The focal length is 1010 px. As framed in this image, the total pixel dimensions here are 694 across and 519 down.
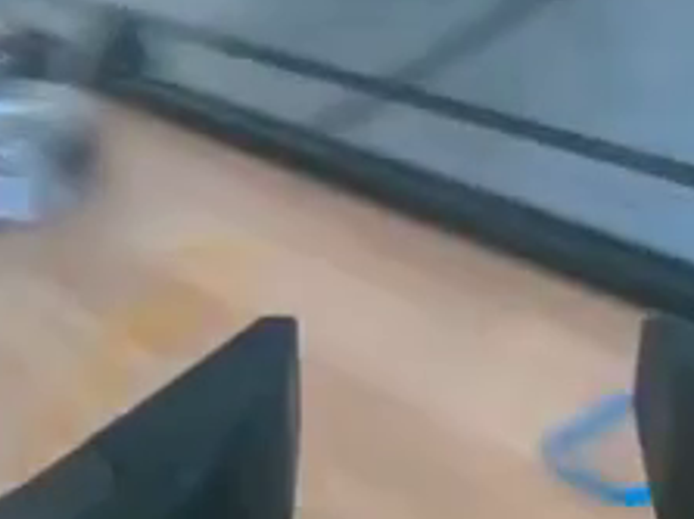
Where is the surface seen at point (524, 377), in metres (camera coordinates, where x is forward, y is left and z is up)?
(0.434, -0.076, -0.050)

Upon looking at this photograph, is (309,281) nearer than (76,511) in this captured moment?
No

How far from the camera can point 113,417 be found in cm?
45.4

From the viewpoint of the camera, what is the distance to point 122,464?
0.07 metres

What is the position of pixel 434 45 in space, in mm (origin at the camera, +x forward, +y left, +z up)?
(2531, -221, 542)

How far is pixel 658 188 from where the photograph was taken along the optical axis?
6.843 ft

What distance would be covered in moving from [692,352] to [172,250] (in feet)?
1.58

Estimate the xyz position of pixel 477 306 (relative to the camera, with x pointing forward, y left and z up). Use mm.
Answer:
(480, -62, -22)

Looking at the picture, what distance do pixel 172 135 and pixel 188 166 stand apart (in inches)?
1.96

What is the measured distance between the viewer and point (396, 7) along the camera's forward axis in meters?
2.61

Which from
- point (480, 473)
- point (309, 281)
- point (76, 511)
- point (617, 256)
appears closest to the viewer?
point (76, 511)

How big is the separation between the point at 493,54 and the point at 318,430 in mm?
2114

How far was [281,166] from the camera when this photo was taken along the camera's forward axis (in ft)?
2.03

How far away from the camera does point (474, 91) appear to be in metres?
2.44

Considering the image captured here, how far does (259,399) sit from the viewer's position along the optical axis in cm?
8.7

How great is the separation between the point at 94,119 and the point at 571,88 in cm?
178.4

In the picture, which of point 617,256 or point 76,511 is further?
point 617,256

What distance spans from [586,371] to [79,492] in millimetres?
384

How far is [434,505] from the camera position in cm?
38.6

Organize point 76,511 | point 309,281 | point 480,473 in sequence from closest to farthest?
1. point 76,511
2. point 480,473
3. point 309,281

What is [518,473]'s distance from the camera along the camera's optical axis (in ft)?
1.28

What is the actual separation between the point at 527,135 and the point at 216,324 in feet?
6.32

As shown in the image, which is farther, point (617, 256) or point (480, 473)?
point (617, 256)
